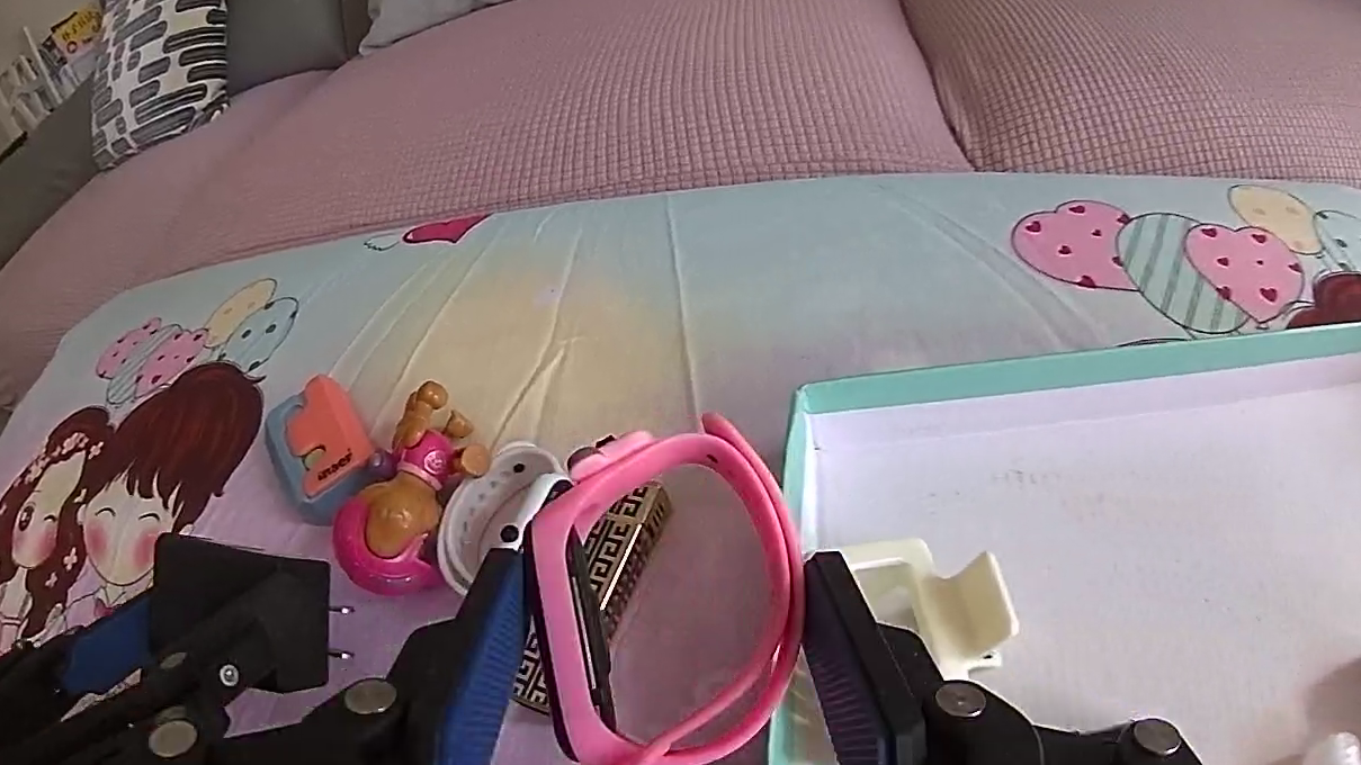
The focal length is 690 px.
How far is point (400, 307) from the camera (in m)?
0.332
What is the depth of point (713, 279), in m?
0.289
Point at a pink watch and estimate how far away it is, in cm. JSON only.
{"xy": [602, 476], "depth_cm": 12.2}
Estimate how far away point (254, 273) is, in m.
0.420
